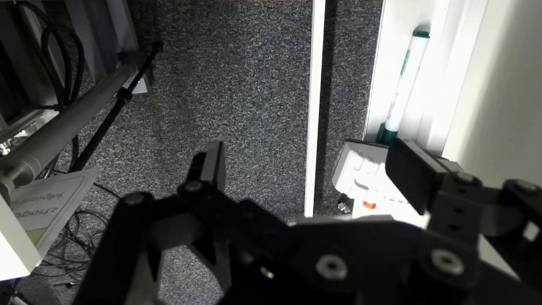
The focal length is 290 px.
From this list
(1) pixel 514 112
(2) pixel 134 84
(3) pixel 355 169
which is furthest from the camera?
(2) pixel 134 84

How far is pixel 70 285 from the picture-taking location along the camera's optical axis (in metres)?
1.264

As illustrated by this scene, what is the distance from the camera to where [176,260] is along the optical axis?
1.294 m

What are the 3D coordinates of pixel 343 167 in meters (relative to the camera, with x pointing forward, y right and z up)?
(0.327, 0.087, -0.017)

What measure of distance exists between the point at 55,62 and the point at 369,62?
891 mm

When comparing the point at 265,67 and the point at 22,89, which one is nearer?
the point at 22,89

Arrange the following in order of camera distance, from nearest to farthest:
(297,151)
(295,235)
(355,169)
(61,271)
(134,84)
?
(295,235), (355,169), (134,84), (297,151), (61,271)

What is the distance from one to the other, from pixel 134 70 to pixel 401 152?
30.73 inches

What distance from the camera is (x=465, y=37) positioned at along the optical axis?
0.299 m

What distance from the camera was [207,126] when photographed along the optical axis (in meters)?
1.017

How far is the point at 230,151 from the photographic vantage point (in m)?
1.076

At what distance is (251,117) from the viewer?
3.365 feet

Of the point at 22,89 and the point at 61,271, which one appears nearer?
the point at 22,89

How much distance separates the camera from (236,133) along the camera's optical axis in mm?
1045

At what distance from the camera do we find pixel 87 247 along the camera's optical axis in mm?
1178

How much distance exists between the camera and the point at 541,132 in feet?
1.637

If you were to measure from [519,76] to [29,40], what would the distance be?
90.8 cm

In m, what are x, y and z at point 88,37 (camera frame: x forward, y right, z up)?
(0.790, -0.485, 0.314)

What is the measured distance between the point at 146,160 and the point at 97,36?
1.400 ft

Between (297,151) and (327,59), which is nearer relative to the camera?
(327,59)

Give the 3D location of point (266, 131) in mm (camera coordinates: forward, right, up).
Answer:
(1059, 0, 77)

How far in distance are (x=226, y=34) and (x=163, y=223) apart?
2.883ft

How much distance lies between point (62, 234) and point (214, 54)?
3.034 ft
